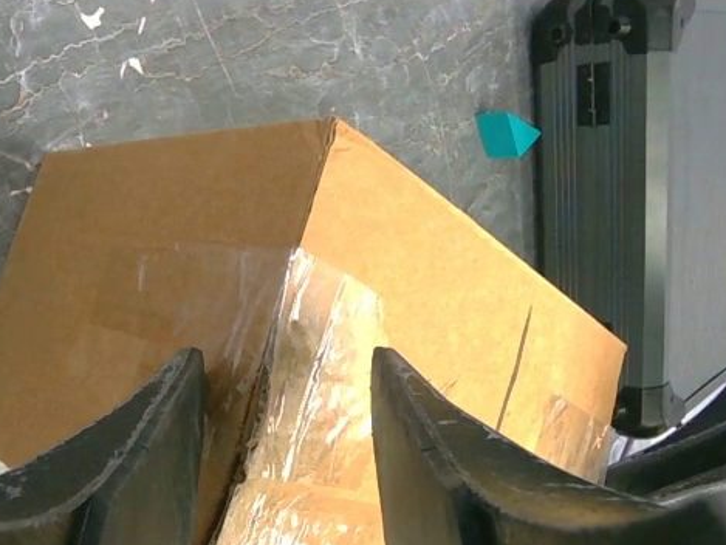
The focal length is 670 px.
Q: How far are point (482,367) and the box near (140,248) from each other?
[A] 3 centimetres [B] 6 centimetres [C] 11 centimetres [D] 2 centimetres
A: [C]
Q: How distant is point (259,175) from point (273,510)?
[A] 5 centimetres [B] 8 centimetres [C] 11 centimetres [D] 17 centimetres
A: [B]
Q: Now find how far point (355,463) is from point (307,79).
[A] 47 centimetres [B] 25 centimetres
A: [B]
